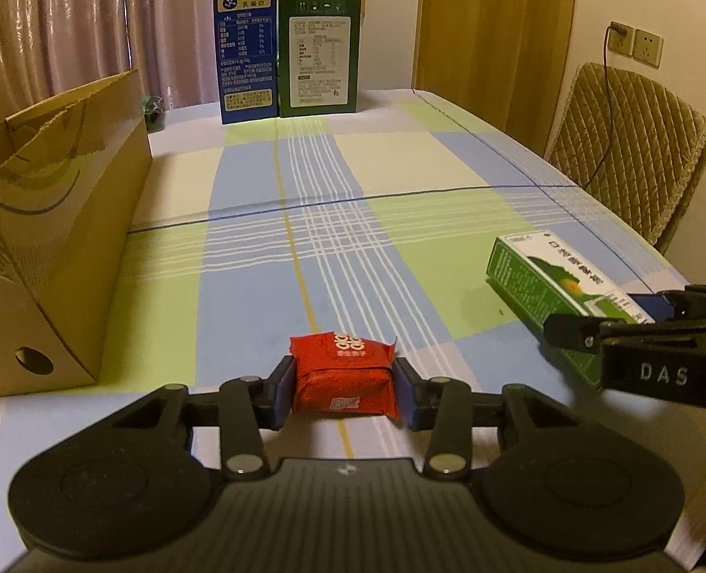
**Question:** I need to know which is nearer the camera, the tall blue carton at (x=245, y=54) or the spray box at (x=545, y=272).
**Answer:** The spray box, by the look of it.

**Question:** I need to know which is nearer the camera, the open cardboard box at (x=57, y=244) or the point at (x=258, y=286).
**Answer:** The open cardboard box at (x=57, y=244), by the look of it.

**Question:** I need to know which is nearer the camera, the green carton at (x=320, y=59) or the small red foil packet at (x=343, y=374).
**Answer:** The small red foil packet, by the look of it.

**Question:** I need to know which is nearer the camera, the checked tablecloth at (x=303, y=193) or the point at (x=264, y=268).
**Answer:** The point at (x=264, y=268), by the look of it.

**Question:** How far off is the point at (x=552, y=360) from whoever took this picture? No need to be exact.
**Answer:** Roughly 18 cm from the viewpoint.

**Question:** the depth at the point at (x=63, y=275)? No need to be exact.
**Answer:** About 13 cm from the camera.

